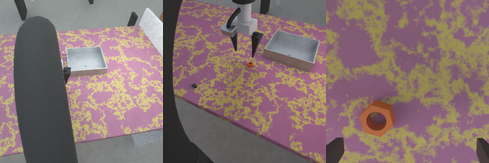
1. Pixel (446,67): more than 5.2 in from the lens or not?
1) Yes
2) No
1)
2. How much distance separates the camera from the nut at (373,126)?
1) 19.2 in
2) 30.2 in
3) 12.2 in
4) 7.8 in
4)
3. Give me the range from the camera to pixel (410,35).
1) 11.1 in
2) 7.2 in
2)
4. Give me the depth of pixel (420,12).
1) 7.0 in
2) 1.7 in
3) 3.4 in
1)
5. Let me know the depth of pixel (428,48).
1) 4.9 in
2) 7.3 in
2)
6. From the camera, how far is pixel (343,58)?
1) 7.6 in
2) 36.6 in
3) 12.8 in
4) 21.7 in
1)
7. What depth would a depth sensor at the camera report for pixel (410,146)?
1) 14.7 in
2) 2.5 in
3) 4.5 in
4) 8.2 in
4)
